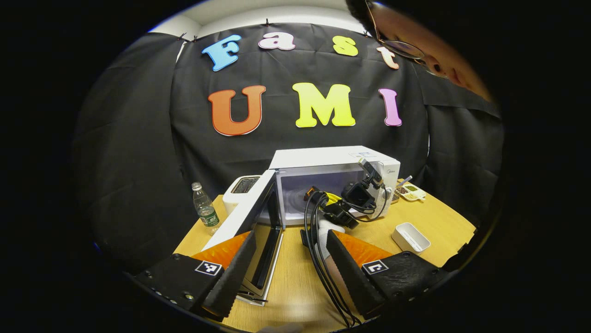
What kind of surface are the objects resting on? A light wooden table
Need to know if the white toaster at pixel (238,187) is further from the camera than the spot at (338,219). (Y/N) Y
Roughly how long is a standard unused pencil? A standard unused pencil is about 19 centimetres long.
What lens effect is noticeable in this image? The image has strong fisheye distortion, with a round view surrounded by black corners.
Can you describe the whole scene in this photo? A fisheye view shows a white microwave with its door open on a wooden table, with a black gripper's orange-tipped fingers in the foreground and another device with cables in front of the oven. A plastic bottle and a few small white items are also on the table. Behind it hangs a black cloth with colourful letters spelling "Fast UMI".
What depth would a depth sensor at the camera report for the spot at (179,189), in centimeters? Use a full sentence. Relative to the camera, the spot at (179,189) sits at a depth of 61 centimetres.
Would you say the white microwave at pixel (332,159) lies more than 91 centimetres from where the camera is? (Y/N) N
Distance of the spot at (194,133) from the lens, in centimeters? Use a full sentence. Judging by eye, the spot at (194,133) is 62 centimetres from the camera.
